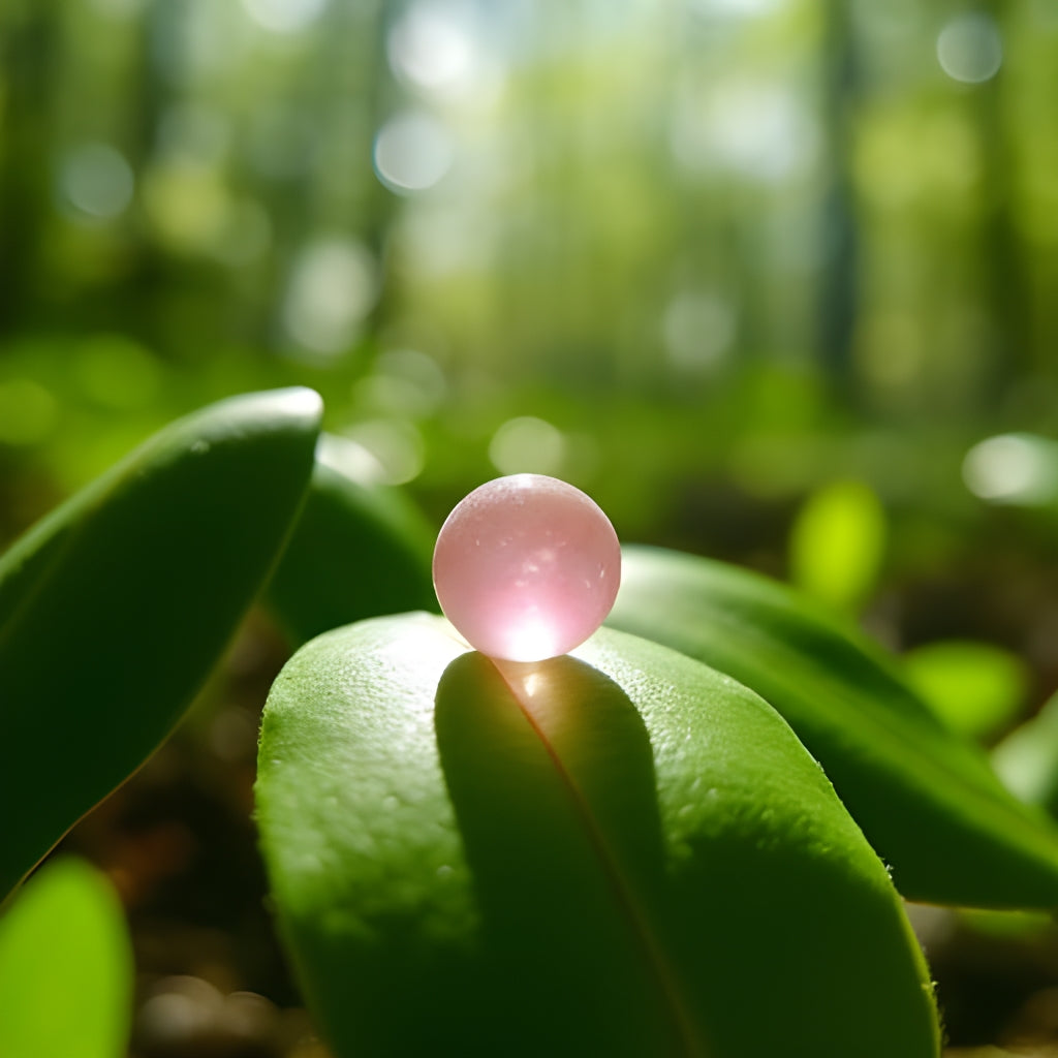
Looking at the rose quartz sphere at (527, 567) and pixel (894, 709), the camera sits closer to the rose quartz sphere at (527, 567).
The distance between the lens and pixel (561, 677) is 3.8 inches.
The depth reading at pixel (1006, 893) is 4.1 inches.
